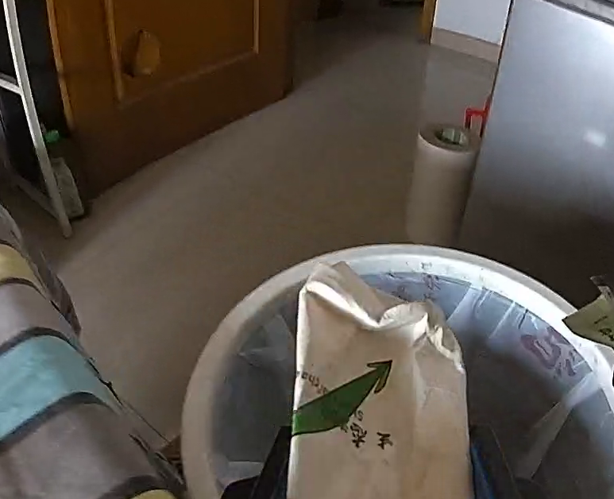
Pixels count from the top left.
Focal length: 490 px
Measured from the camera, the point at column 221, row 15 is 1.292 m away.
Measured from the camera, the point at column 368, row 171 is 1.303 m away.
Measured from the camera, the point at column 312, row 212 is 1.153 m away.
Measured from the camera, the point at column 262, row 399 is 0.291 m away.
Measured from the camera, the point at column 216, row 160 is 1.341 m away.
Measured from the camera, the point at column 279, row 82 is 1.596 m away.
